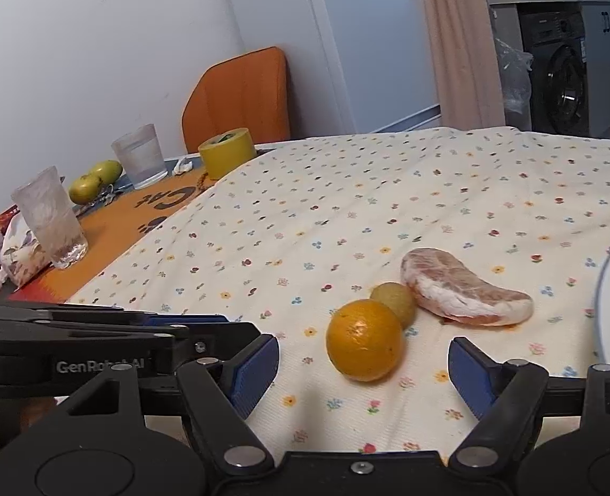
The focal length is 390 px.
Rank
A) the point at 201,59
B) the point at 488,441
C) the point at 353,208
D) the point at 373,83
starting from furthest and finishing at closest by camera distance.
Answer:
the point at 201,59
the point at 373,83
the point at 353,208
the point at 488,441

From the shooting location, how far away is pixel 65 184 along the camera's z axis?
1.137 metres

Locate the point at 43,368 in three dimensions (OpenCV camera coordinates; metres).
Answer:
(-0.087, 0.038, 0.104)

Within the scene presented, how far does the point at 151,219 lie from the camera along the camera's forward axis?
512 millimetres

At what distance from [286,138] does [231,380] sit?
1.021 meters

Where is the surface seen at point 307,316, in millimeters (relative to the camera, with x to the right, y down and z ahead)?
(1, 43, 247)

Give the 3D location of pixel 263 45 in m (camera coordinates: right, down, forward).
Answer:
(-0.148, -0.640, 1.143)

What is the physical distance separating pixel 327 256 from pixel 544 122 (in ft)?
5.058

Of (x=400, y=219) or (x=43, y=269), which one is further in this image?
(x=43, y=269)

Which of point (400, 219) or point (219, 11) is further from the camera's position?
point (219, 11)

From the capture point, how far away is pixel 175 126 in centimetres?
129.3

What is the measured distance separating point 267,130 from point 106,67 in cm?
62.9

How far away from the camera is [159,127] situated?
4.144 feet

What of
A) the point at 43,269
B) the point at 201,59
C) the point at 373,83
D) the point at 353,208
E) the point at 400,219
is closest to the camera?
the point at 400,219

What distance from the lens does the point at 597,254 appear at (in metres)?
0.199

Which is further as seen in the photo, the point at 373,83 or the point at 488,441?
the point at 373,83

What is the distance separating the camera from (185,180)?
61.9 centimetres

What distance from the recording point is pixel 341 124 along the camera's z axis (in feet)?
3.325

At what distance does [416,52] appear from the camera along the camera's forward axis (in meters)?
1.008

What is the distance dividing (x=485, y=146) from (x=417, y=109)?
76.9 cm

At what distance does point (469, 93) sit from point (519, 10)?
52.4cm

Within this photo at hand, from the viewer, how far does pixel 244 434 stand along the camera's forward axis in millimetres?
65

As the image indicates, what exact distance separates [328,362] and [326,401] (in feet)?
0.086
